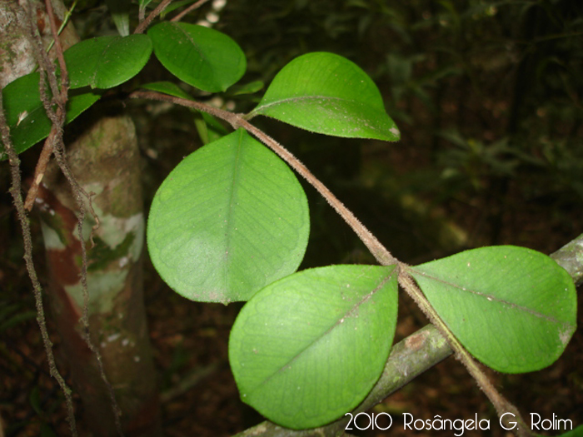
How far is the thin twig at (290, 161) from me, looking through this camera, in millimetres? 164
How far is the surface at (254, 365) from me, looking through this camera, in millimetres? 140
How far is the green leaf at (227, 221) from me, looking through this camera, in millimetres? 155
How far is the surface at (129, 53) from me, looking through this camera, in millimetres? 160
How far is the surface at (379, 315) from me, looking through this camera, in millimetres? 145
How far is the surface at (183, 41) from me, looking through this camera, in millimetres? 181
